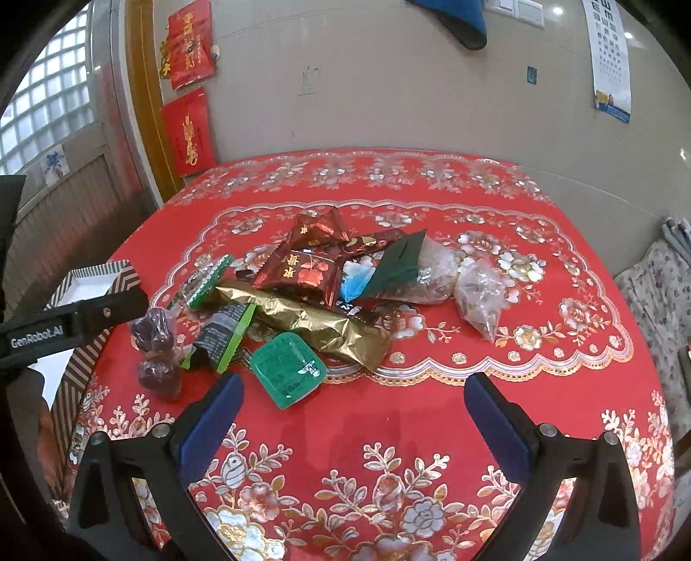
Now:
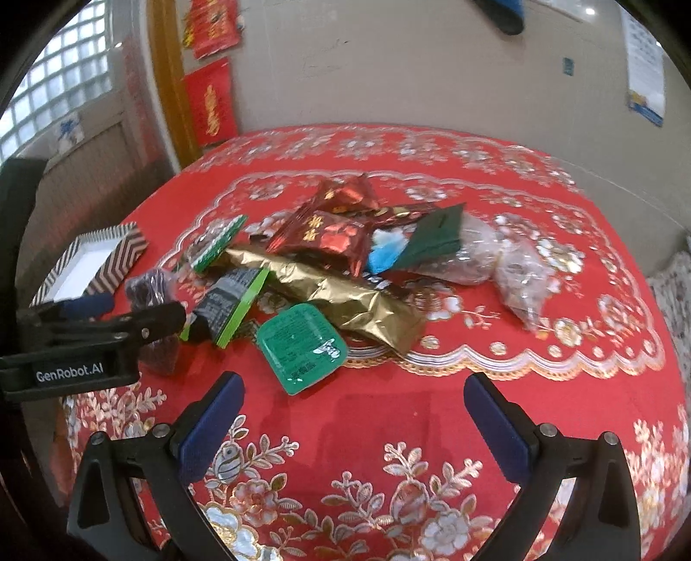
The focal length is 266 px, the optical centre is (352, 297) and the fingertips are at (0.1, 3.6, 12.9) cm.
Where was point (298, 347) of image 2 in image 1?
[285, 369]
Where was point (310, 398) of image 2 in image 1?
[298, 411]
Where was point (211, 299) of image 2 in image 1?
[209, 333]
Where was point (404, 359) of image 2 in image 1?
[375, 373]
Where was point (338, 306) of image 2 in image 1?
[316, 333]
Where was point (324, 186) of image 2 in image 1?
[299, 221]
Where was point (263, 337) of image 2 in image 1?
[255, 362]
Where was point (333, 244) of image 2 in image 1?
[309, 280]
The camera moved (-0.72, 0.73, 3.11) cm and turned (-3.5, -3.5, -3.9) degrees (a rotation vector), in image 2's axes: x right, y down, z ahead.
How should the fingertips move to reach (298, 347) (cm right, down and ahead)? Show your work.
In image 1: (285, 369)
Lens distortion: small
With the camera's turn undone = (285, 369) rotated by (3.5, 3.5, 3.9) degrees = (299, 347)
Disparity in x = 299 - 298 = 1 px, too small to triangulate
Depth by eye ≈ 15.2 cm
Right of the camera = (x - centre x) · depth / focal length = (298 - 352) · 15.2 / 266 = -3.1 cm
Down from the camera = (y - centre y) · depth / focal length = (347 - 297) · 15.2 / 266 = 2.9 cm
From the fingertips = (right, down, depth) - fingertips = (-3.1, 2.9, 15.2) - (0.1, 3.6, 12.9) = (-3.2, -0.7, 2.3) cm
Would closing now pinch that exact spot? no
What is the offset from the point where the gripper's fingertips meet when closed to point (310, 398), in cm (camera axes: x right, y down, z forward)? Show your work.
In image 1: (298, 411)
Lens distortion: too large to triangulate
Depth by eye ≈ 14.8 cm
Right of the camera ≈ -2.5 cm
Down from the camera ≈ 6.0 cm
From the fingertips = (right, down, depth) - fingertips = (-2.5, 6.0, 14.8) - (0.1, 3.6, 12.9) = (-2.6, 2.4, 1.9) cm
Would closing now pinch that exact spot? no
